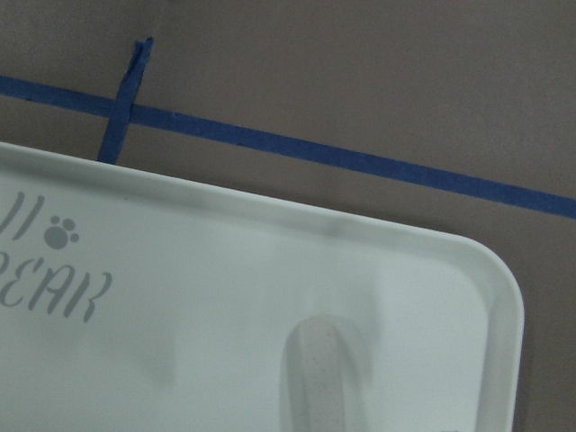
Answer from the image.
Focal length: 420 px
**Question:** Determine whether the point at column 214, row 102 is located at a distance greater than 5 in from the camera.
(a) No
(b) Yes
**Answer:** (b) Yes

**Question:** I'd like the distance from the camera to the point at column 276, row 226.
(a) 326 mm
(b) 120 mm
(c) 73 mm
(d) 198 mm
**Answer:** (d) 198 mm

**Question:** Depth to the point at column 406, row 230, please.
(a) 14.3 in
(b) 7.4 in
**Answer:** (b) 7.4 in

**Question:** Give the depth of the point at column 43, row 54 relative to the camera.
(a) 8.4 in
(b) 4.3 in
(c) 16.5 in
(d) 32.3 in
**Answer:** (a) 8.4 in

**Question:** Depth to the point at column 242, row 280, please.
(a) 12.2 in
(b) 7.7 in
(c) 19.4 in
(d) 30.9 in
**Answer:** (b) 7.7 in

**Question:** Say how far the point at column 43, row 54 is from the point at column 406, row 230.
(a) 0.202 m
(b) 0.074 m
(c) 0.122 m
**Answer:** (a) 0.202 m

